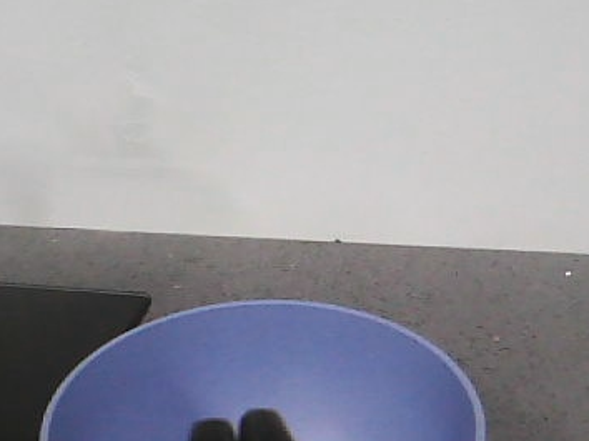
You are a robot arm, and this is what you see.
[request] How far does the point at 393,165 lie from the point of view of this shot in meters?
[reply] 0.567 m
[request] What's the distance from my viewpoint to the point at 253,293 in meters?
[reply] 0.509 m
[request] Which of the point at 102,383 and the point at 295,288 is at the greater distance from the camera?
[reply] the point at 295,288
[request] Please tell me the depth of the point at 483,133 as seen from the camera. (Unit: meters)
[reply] 0.550 m
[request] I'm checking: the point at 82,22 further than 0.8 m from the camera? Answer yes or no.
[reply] no
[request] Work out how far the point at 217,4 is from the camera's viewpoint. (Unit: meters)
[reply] 0.539 m
